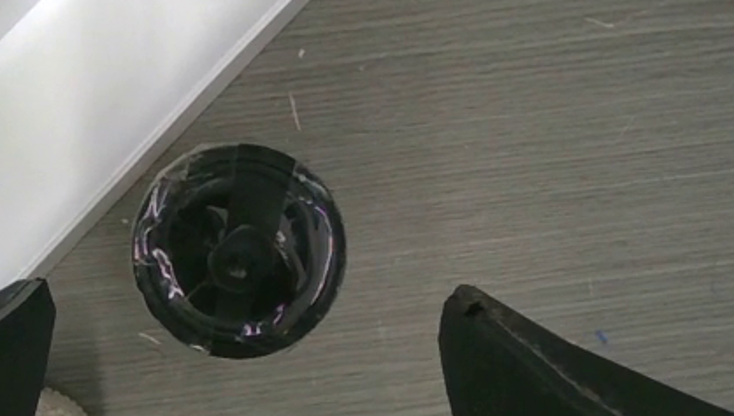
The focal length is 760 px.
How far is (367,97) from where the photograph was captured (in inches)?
12.92

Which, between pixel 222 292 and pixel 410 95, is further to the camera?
pixel 410 95

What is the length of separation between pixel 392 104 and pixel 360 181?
36 millimetres

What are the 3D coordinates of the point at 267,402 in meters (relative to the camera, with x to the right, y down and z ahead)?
(-0.043, 0.083, 0.321)

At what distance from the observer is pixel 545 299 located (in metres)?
0.343

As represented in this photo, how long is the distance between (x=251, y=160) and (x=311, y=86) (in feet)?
0.390

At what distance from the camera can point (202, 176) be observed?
0.209 meters

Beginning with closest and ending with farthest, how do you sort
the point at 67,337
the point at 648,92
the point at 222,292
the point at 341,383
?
the point at 222,292
the point at 67,337
the point at 341,383
the point at 648,92

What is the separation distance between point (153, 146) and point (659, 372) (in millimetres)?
239

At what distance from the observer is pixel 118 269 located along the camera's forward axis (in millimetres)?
310

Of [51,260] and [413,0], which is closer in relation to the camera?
[51,260]

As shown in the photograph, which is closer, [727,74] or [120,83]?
[120,83]

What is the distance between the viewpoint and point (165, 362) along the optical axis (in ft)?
1.026

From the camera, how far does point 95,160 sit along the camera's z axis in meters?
0.304

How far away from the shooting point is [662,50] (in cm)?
35.2

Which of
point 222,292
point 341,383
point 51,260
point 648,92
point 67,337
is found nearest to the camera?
point 222,292

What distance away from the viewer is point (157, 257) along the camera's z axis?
0.203 metres

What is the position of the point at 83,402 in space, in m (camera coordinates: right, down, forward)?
(-0.120, 0.083, 0.306)

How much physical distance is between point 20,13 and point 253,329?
0.184 metres

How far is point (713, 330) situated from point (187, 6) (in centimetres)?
26.8

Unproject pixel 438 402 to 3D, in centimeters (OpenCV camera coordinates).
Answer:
(2.9, 8.4, 33.4)

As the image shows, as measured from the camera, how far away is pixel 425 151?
333mm

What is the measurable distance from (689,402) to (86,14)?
0.279m
